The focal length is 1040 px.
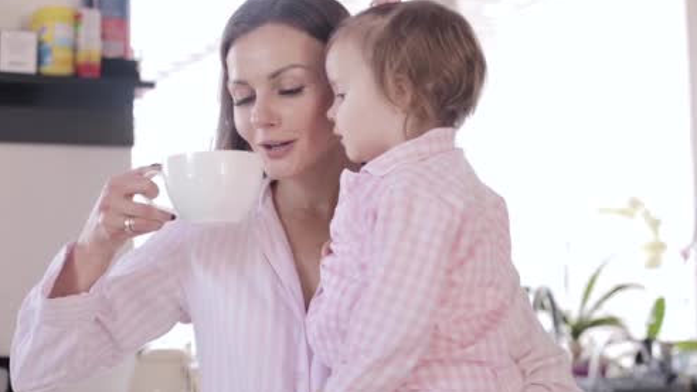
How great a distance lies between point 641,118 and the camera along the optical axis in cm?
483

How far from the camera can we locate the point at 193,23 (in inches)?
196

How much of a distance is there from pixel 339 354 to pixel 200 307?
0.28m

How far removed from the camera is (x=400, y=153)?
1249 millimetres

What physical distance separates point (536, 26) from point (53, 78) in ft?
10.0

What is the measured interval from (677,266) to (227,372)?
375 centimetres

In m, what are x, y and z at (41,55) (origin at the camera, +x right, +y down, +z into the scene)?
(-0.75, -0.34, 2.55)

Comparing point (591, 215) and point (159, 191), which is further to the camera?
point (591, 215)

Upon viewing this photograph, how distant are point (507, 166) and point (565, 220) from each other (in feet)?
1.28

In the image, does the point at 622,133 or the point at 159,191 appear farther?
the point at 622,133

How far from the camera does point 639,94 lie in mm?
4865

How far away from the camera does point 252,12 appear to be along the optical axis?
1.50 m

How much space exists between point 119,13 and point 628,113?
2.88 m

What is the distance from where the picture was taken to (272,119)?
4.60 feet

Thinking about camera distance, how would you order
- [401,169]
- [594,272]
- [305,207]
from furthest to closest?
[594,272]
[305,207]
[401,169]

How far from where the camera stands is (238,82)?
145cm

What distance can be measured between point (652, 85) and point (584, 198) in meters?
0.60

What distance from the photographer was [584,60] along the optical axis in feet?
16.2

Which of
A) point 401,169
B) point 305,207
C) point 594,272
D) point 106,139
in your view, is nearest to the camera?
point 401,169

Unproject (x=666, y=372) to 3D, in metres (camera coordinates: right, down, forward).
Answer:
(1.21, 0.67, 3.97)

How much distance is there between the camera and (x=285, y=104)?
142 centimetres

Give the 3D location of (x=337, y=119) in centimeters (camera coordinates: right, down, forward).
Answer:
(-1, -10, 131)

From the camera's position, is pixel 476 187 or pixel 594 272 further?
pixel 594 272
